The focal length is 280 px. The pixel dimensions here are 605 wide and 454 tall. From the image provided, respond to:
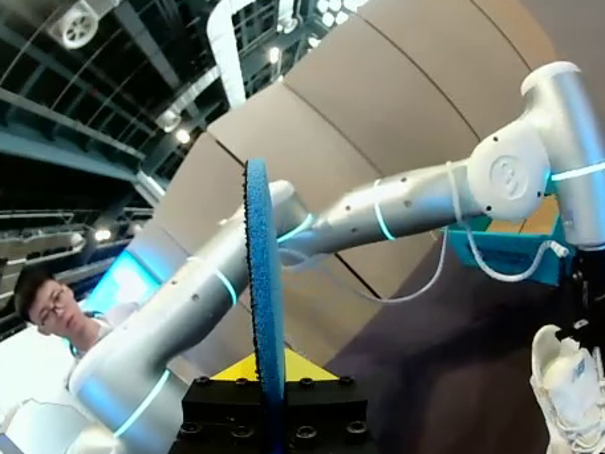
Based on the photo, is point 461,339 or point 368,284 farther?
point 368,284

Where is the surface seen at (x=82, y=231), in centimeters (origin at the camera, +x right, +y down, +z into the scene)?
(-652.2, 0.6, 648.6)

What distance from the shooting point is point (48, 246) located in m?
5.32

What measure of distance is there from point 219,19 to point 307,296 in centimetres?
509.0

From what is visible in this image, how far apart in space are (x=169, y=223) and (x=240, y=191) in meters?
0.62

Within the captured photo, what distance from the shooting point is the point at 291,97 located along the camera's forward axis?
1822 millimetres

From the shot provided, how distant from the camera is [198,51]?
530.9 centimetres

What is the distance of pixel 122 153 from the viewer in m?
6.25

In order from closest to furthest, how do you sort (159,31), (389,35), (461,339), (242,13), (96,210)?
(461,339) → (389,35) → (159,31) → (242,13) → (96,210)

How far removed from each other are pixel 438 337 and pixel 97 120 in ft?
22.88

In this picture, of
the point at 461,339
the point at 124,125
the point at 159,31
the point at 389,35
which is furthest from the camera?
the point at 124,125

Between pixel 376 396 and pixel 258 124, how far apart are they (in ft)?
5.15

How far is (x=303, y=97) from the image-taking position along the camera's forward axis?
1870 mm

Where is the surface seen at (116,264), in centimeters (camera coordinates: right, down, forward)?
(-126.9, 24.1, 159.4)

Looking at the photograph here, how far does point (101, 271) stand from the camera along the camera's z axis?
7072 mm

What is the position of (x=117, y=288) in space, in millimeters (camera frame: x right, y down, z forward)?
(-1246, 402, 1558)

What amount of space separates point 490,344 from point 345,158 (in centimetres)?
157.0

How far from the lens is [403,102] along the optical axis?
1.77 metres

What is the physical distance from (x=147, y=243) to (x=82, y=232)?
283.28 inches

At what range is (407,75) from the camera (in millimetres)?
1695

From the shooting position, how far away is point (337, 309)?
1.72 meters

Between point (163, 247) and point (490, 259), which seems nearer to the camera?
point (490, 259)

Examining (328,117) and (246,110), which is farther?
(328,117)
